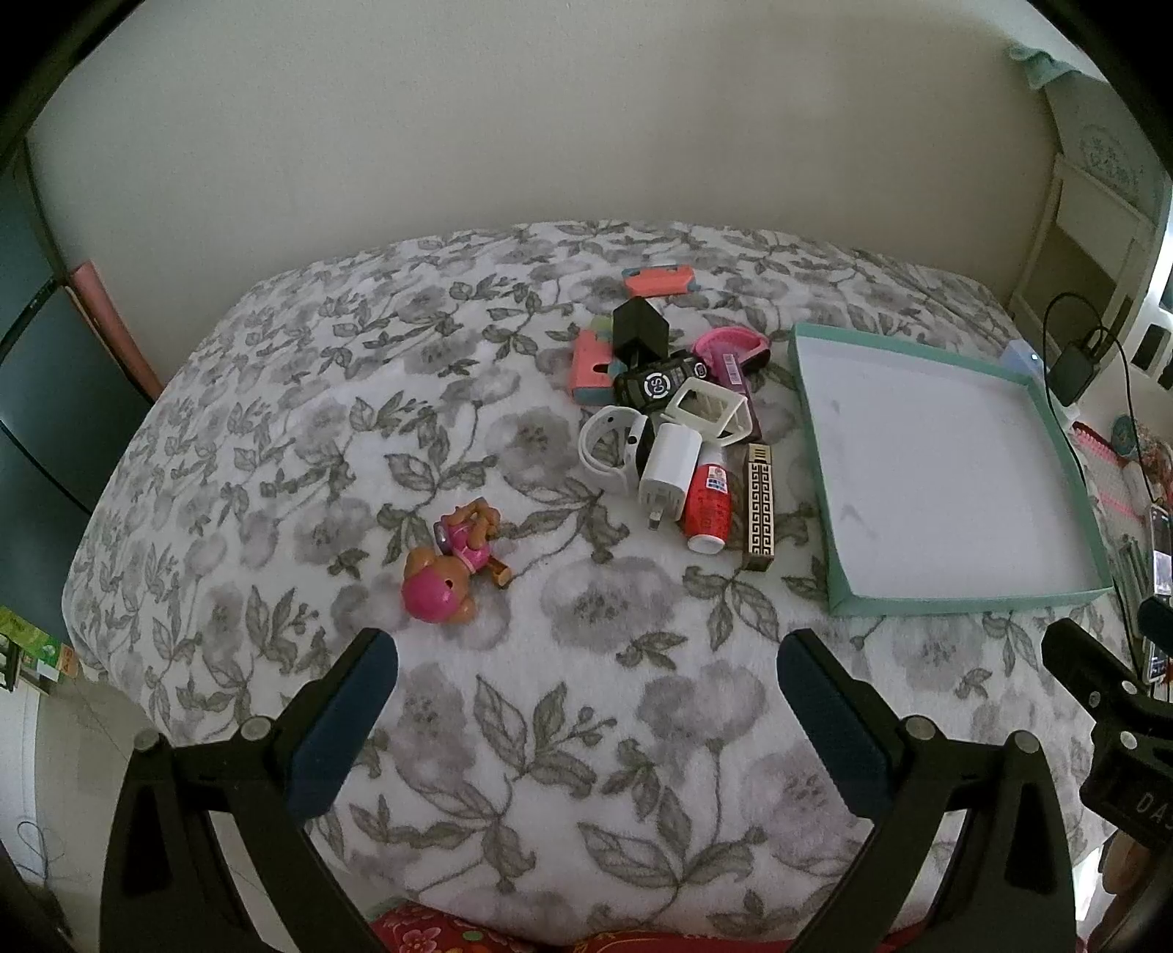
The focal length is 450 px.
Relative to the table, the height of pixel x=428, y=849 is 0.00 metres.
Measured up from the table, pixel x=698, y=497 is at 0.02 metres.
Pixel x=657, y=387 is 0.03 metres above the table.
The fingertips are 0.11 metres off the table.
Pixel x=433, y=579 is 0.03 metres above the table.
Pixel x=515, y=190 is 0.04 metres above the table.
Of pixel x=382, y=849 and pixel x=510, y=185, pixel x=382, y=849 is lower.
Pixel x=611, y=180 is 0.05 metres above the table.
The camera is 0.24 metres above the table.
